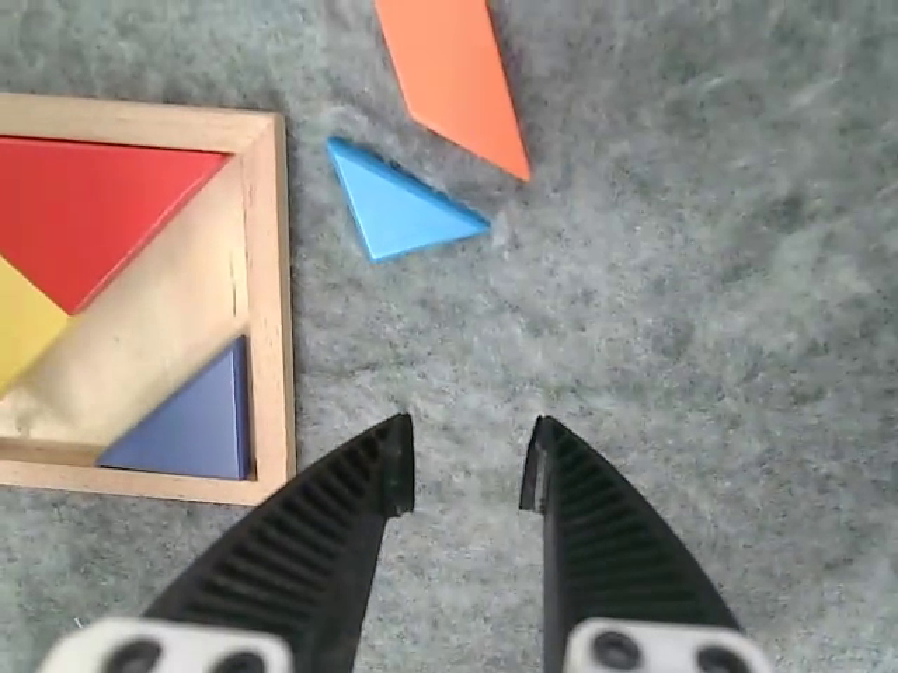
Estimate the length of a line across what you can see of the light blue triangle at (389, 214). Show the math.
True size: about 2.4 cm
Edge pixels: (367, 252), (412, 176)
Size in the image = sqrt((412 - 367)^2 + (252 - 176)^2) = 88 px
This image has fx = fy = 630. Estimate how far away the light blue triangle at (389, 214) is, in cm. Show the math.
Depth = focal length * true size / size in the image = 630 * 2.4 / 88 = 17.2 cm
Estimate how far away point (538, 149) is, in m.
0.17
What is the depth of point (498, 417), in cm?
19.8
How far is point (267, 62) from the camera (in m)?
0.16
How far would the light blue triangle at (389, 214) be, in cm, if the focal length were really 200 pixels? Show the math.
Depth = focal length * true size / size in the image = 200 * 2.4 / 88 = 5.5 cm
